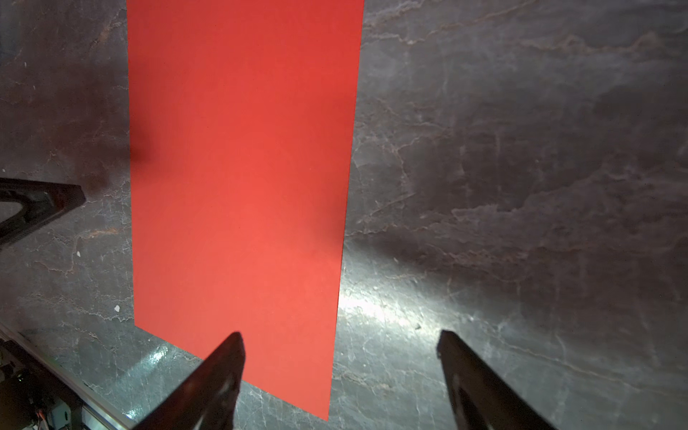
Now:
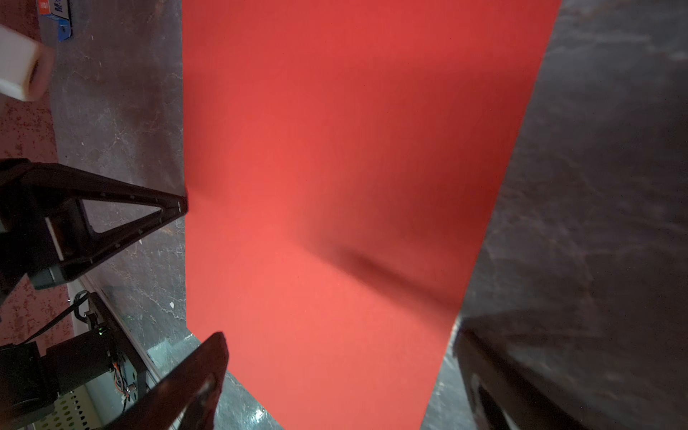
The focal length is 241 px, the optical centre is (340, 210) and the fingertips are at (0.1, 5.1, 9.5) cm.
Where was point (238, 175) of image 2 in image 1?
[184, 158]
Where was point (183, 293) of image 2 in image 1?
[130, 290]
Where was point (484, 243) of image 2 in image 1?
[352, 159]
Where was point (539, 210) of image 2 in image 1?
[374, 130]
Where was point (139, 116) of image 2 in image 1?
[81, 128]
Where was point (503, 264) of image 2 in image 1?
[363, 168]
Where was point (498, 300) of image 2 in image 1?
[364, 192]
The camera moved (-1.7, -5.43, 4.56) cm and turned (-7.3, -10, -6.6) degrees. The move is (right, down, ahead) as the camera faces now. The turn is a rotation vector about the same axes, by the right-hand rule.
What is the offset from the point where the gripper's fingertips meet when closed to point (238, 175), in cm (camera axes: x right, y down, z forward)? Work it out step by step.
Match in image 1: (184, 158)
Lens distortion: small
Corrected for the turn = (184, 158) rotated by (7.3, 10, 6.6) degrees = (242, 116)
Shift in y = 116 − 175 = -59 px
Pixels from centre = 116 − 210 = -94 px
Depth = (focal length × move down − pixels from centre × move ahead) ÷ shift = (241 × (-5.43) − (-94) × 4.56) ÷ (-59) = (-1308.63 − (-428.64)) ÷ (-59) = -879.99 ÷ (-59) = 14.9 cm
Right of the camera ≈ -6.3 cm
Down from the camera ≈ -2.0 cm
From the fingertips = (right, down, depth) − fingertips = (-6.3, -2.0, 14.9) − (0.1, 5.1, 9.5) = (-6.4, -7.1, 5.4) cm
Would closing now pinch that exact spot? no
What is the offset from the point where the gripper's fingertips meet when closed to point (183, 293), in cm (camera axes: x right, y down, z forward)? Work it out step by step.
Match in image 1: (130, 290)
Lens distortion: small
Corrected for the turn = (130, 290) rotated by (7.3, 10, 6.6) degrees = (194, 231)
Shift in y = 231 − 293 = -62 px
Pixels from centre = 231 − 210 = 21 px
Depth = (focal length × move down − pixels from centre × move ahead) ÷ shift = (241 × (-5.43) − 21 × 4.56) ÷ (-62) = (-1308.63 − 95.76) ÷ (-62) = -1404.39 ÷ (-62) = 22.7 cm
Right of the camera ≈ -14.8 cm
Down from the camera ≈ 7.3 cm
From the fingertips = (right, down, depth) − fingertips = (-14.8, 7.3, 22.7) − (0.1, 5.1, 9.5) = (-14.9, 2.2, 13.2) cm
Would closing now pinch that exact spot? no
